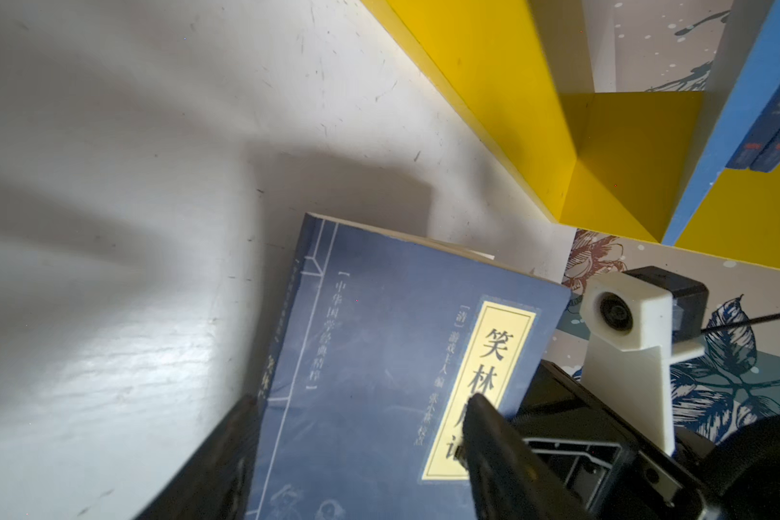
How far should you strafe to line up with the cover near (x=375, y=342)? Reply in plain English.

I need to move sideways to line up with the cover near (x=375, y=342), and the move is 0.7 cm to the right.

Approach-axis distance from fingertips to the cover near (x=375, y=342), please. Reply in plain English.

In the gripper's forward direction, the gap from the tips to the cover near (x=375, y=342) measures 3.3 cm.

